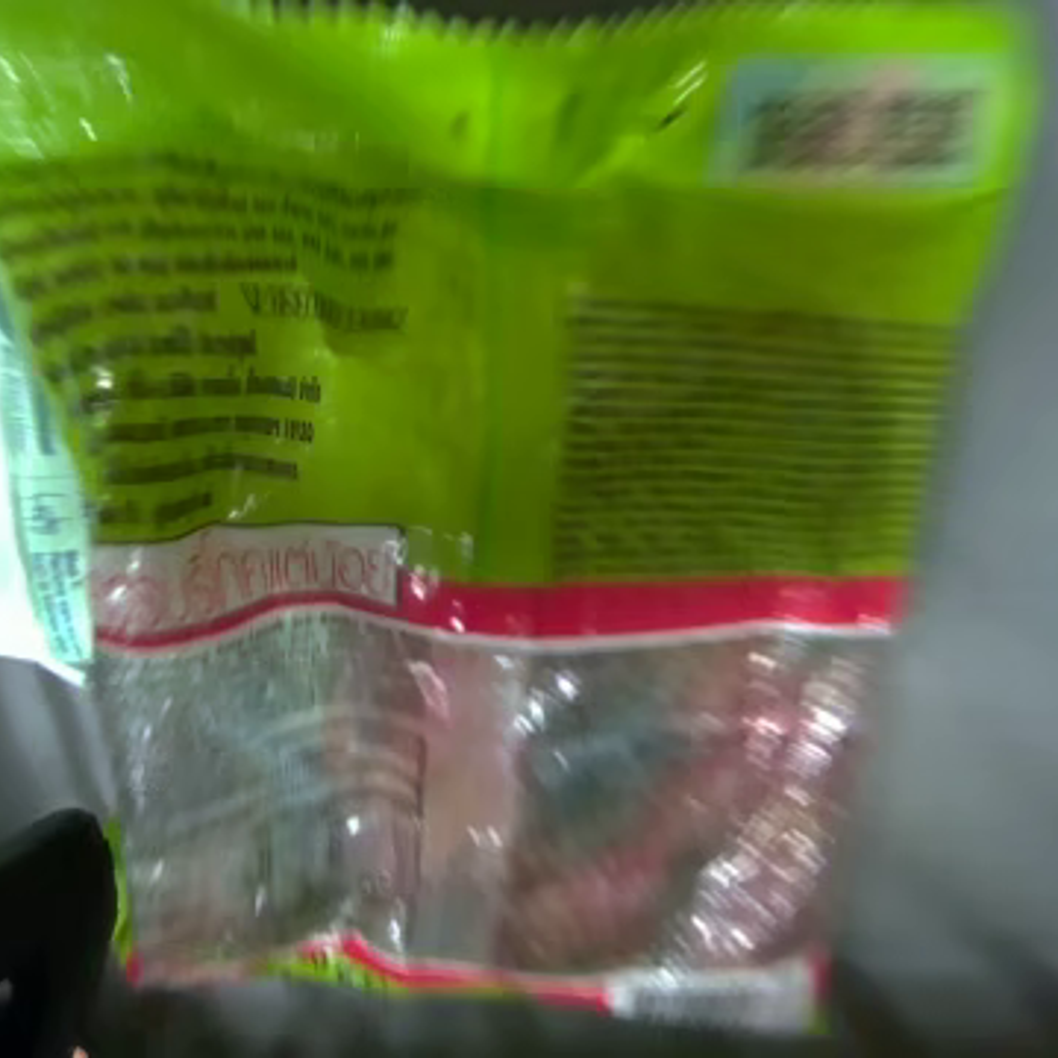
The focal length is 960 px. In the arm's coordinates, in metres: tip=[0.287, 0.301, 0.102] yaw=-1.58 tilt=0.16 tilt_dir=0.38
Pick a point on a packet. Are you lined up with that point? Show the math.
Packet: pixel (489, 295)
Where the gripper would land: (622, 604)
Gap right in the image ~ -0.021 m
Gap up in the image ~ 0.052 m
Image right, in the arm's axes = (cos(yaw), sin(yaw)) = (cos(-1.58), sin(-1.58)) = (-0.009, -1.000)
Image up, in the arm's axes = (-sin(yaw), cos(yaw)) = (1.000, -0.009)
Move = gap right * image right + gap up * image up = -0.021 * (-0.009, -1.000) + 0.052 * (1.000, -0.009) = (0.052, 0.021) m
Target = tip + move = (0.287, 0.301) + (0.052, 0.021) = (0.339, 0.322) m
Length of the move = sqrt(0.052**2 + 0.021**2) = 0.056 m
Lined up (within 0.02 m)? 0.056 >= 0.02, so no
